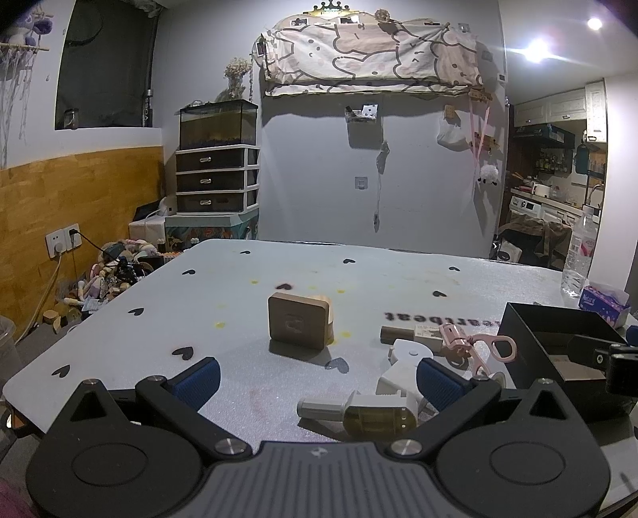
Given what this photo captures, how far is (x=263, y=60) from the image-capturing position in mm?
1004

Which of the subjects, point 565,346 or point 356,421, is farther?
point 565,346

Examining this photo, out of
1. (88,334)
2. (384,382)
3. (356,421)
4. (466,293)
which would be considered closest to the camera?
(356,421)

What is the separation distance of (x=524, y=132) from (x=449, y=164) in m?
2.335

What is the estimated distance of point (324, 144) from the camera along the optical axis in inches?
46.52

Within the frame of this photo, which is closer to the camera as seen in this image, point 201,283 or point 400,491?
point 400,491

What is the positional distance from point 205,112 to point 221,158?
235mm

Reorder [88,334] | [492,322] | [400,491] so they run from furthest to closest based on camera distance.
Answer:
[492,322], [88,334], [400,491]

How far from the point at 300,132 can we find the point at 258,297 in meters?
0.980

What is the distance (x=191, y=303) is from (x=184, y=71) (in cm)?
136.2

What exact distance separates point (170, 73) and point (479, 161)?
157.0 cm

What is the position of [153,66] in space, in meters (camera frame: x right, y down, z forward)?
(-0.884, -1.209, 1.070)

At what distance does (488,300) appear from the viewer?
50.5 centimetres

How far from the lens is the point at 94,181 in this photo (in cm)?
87.5

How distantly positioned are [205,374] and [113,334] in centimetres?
34.6

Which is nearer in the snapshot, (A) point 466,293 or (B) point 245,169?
(A) point 466,293

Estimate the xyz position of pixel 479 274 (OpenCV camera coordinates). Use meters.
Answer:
(0.376, -0.039, 0.625)

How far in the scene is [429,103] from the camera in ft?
3.342

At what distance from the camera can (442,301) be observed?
49.9 cm

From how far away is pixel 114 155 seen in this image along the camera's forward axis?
0.951 metres

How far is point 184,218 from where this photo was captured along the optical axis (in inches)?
43.22

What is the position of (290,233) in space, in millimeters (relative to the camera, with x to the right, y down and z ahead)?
(-128, -268, 1366)

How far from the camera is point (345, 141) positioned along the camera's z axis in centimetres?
116.3
